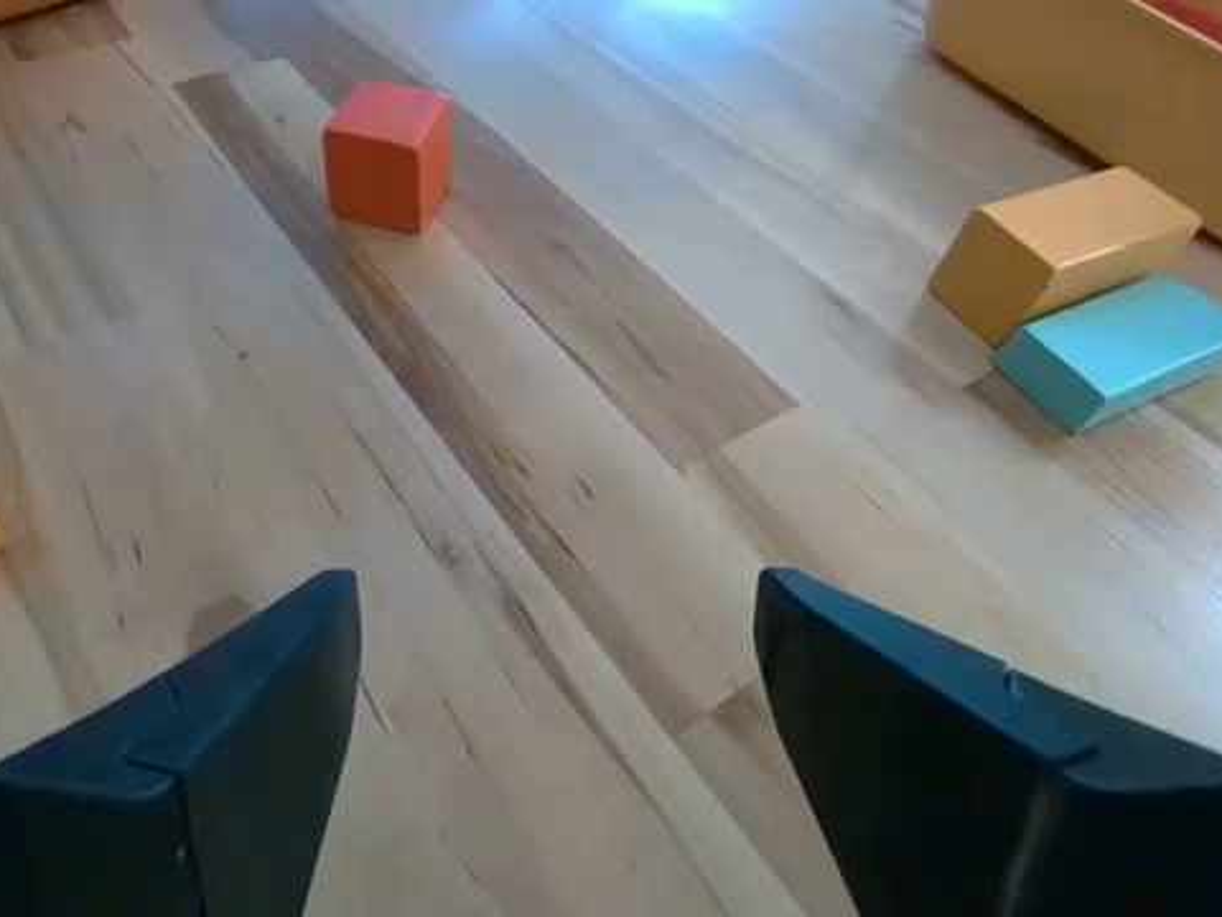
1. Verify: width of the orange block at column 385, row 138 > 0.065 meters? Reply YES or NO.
NO
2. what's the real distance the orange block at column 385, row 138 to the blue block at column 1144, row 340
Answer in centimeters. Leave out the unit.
21.0
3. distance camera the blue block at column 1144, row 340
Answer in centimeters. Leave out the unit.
21.7
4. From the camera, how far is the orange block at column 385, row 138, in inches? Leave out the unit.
9.0
